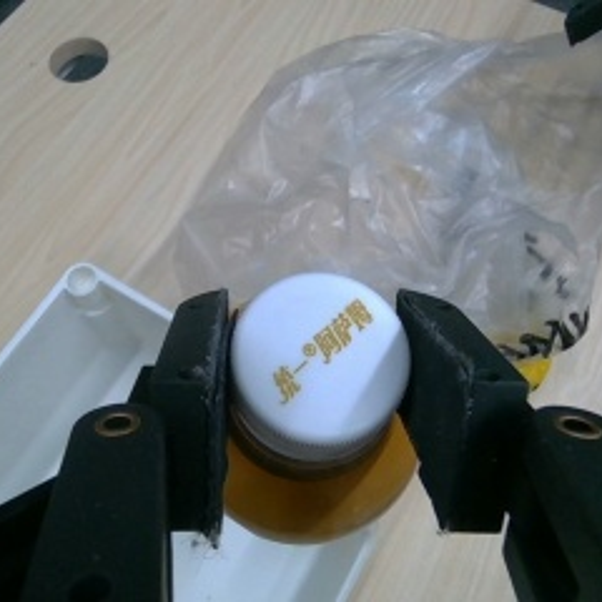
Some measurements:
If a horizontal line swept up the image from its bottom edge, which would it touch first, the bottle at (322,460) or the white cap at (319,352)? The bottle.
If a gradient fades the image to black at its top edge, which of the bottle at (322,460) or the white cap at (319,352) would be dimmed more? The white cap.
